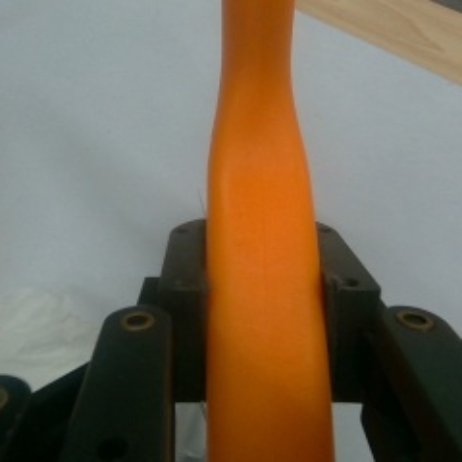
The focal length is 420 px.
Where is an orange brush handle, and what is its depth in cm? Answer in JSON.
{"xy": [268, 372], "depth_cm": 7.3}
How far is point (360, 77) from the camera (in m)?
0.232
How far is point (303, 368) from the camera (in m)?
0.073
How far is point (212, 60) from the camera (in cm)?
24.3
